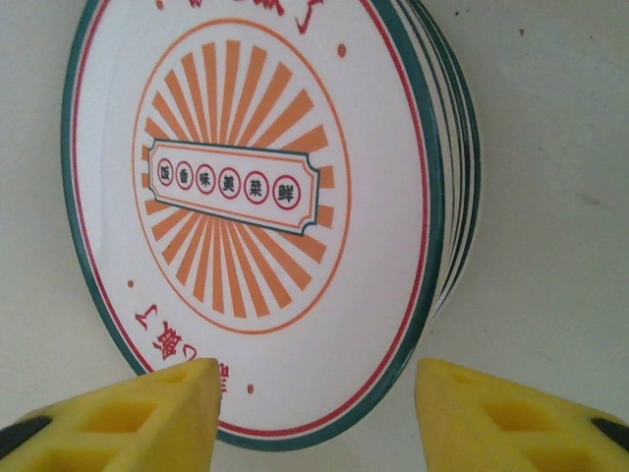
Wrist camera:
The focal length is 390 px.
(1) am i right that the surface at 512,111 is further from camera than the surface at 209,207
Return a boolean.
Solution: False
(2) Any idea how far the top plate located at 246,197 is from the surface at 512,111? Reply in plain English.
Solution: Roughly 9.5 centimeters in a straight line.
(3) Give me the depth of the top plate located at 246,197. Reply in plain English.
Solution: Estimated at 14.0 centimeters.
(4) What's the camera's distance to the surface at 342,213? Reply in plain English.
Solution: It's roughly 11.6 centimeters from the lens.
